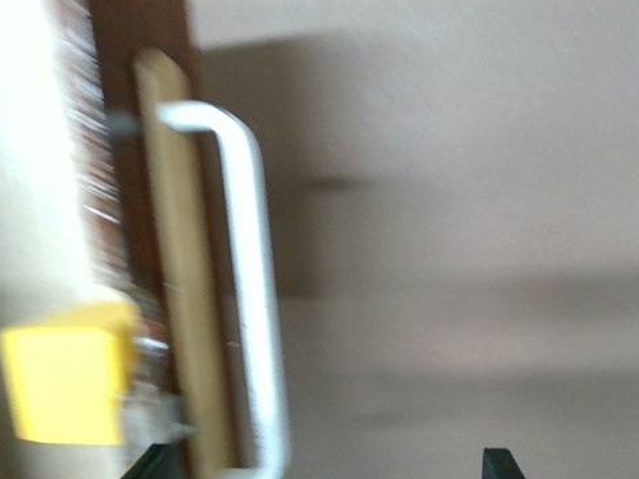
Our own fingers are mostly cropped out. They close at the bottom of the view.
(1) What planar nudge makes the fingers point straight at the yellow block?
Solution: 10.6 cm to the left, 2.0 cm up
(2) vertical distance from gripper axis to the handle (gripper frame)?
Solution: 11.3 cm up
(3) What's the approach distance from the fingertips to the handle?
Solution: 3.4 cm
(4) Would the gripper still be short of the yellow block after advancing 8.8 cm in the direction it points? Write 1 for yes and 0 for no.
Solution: 0
